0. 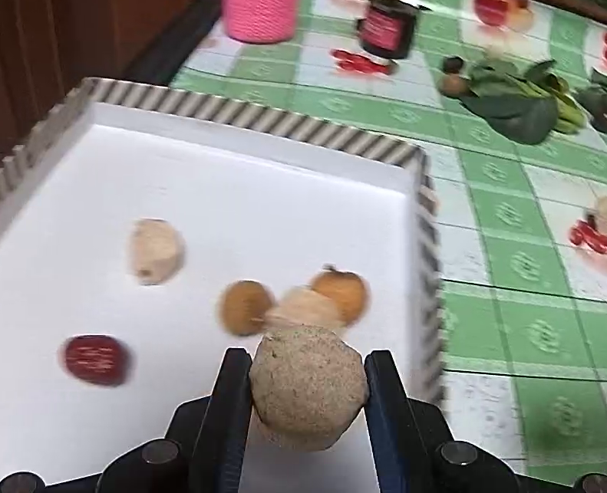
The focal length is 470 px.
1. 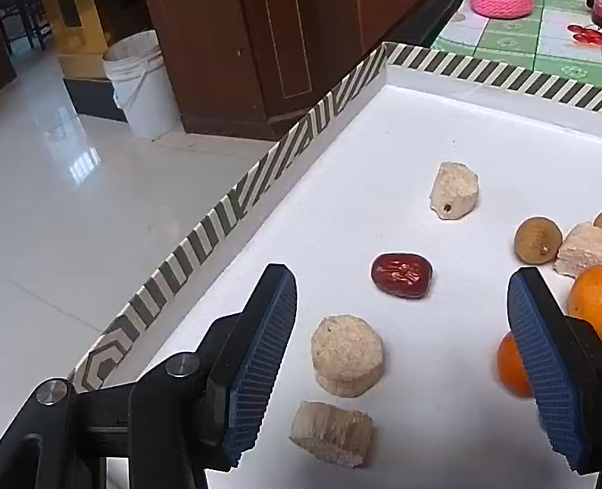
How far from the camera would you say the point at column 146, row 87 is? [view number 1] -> Approximately 169.4 centimetres.
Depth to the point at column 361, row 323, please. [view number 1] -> Approximately 18.7 centimetres.
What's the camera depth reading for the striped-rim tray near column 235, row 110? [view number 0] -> Approximately 28.1 centimetres.
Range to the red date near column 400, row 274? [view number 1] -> Approximately 20.6 centimetres.
